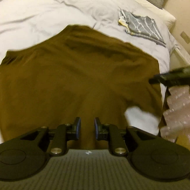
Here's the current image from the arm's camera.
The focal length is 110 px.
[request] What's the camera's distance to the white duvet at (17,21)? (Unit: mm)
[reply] 313
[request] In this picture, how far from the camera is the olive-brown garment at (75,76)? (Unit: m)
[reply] 0.245
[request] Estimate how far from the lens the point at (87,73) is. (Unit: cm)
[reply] 25.7
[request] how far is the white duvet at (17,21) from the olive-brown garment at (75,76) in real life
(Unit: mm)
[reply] 420
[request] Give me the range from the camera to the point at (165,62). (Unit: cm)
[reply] 44.9
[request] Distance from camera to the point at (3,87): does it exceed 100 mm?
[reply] Yes.
